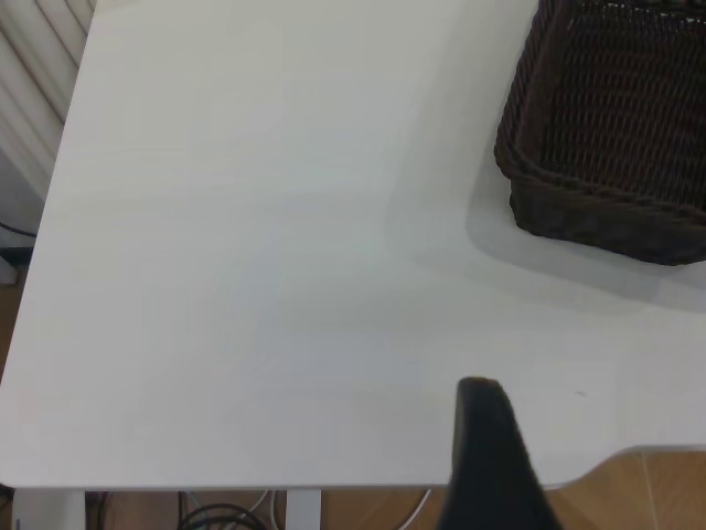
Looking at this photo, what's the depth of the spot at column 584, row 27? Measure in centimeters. 60.3
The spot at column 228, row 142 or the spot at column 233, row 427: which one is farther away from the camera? spot at column 228, row 142
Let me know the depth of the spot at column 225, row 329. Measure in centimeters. 51.4
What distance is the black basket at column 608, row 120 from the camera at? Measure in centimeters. 55.6
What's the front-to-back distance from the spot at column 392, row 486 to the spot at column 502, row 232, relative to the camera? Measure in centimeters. 7.2
